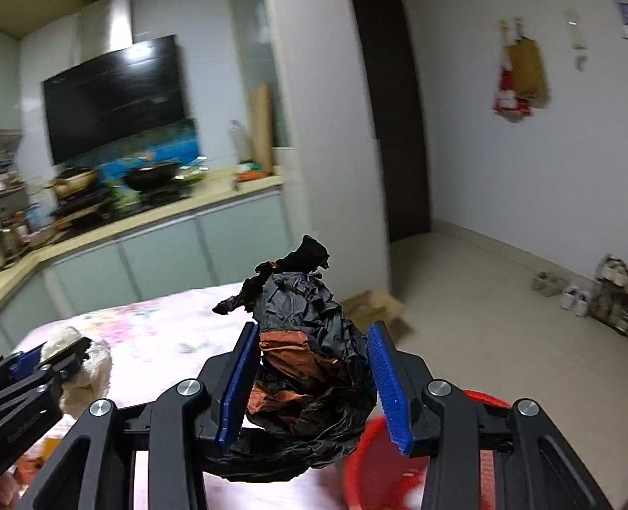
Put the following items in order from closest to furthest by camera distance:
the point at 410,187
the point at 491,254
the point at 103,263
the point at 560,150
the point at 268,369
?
the point at 268,369
the point at 103,263
the point at 560,150
the point at 491,254
the point at 410,187

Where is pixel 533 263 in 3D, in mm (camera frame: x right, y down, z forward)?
(1420, 54, 1624)

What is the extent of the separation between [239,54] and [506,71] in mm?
1556

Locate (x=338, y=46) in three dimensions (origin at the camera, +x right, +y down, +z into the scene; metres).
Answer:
(0.086, -0.750, 0.917)

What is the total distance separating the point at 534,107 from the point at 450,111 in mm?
705

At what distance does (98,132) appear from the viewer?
4.108 feet

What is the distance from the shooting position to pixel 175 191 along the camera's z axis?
139.2 cm

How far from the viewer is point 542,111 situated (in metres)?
1.227

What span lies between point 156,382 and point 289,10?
1.130m

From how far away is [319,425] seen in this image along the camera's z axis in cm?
10.9

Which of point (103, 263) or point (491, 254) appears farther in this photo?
point (491, 254)

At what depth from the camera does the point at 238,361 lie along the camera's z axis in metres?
0.090

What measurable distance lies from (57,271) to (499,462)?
1522 millimetres

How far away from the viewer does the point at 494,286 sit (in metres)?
1.552

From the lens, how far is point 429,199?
7.841 feet

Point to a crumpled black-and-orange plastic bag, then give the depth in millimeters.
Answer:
(313, 366), 113 millimeters

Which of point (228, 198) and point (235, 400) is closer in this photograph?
point (235, 400)

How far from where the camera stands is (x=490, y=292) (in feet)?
4.965
